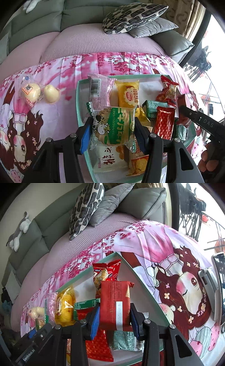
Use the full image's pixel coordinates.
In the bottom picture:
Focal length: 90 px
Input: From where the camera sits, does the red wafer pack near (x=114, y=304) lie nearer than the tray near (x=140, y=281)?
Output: yes
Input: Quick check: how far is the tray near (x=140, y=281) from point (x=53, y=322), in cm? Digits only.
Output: 24.8
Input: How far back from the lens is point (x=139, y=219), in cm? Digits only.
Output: 35.6
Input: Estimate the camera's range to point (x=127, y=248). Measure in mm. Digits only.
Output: 251
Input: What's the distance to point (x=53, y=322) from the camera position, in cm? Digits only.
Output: 17.8
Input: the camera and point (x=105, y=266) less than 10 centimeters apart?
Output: no
